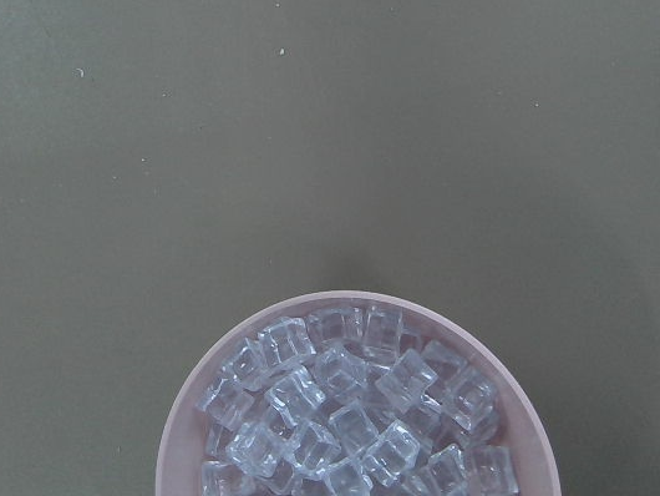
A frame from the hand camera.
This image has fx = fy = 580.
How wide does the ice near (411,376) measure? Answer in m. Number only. 0.028
